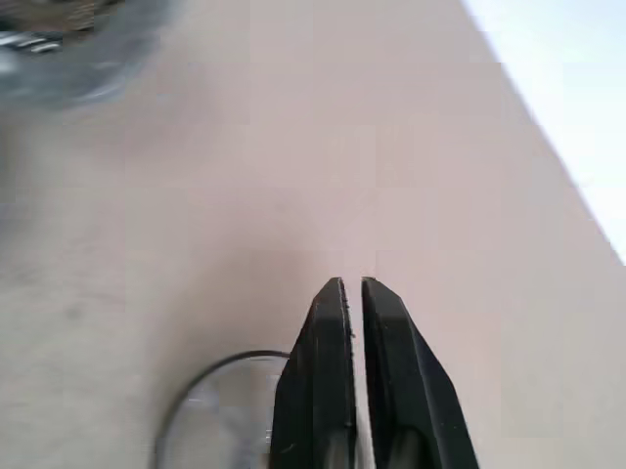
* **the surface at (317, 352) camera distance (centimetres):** 7.2
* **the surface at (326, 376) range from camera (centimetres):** 6.8
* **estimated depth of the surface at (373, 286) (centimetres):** 9.2
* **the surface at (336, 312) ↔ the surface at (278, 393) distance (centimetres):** 2.2
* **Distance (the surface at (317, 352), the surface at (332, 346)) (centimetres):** 0.3
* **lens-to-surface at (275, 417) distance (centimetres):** 6.5
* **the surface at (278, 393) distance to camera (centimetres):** 6.9
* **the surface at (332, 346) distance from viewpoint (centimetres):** 7.4
